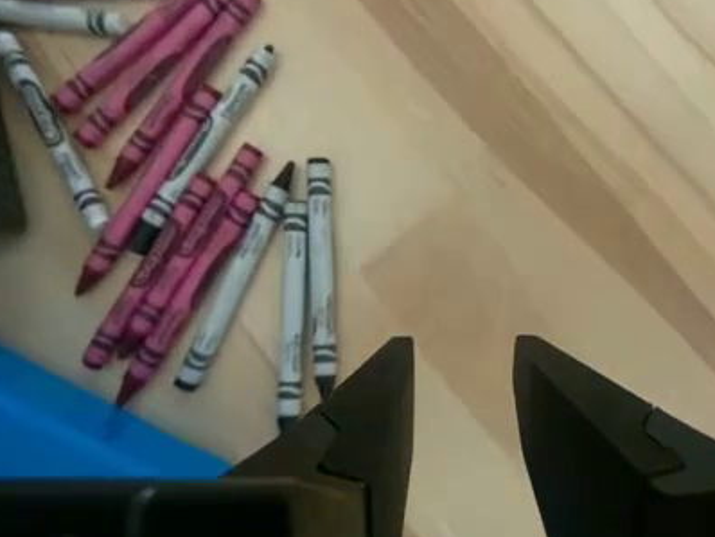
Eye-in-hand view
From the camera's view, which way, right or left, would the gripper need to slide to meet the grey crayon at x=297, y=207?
left
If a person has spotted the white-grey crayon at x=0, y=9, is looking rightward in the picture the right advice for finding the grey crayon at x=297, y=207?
yes
